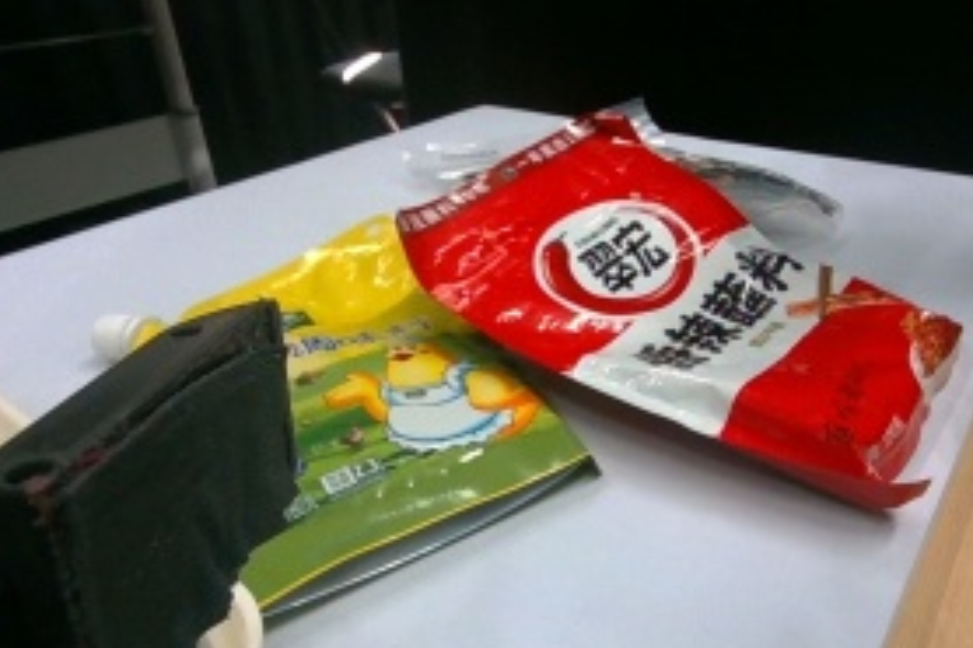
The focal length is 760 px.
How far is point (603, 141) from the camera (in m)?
0.38
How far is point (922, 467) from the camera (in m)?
0.26
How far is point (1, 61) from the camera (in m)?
1.54
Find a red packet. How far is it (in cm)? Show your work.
Location: (586, 250)
Endpoints: (478, 179), (913, 446)
Size in the image = sqrt((913 - 478)^2 + (446 - 179)^2) = 510 px
Physical size: about 20.6 cm
Depth = focal length * physical size / size in the image = 760 * 20.6 / 510 = 30.7 cm
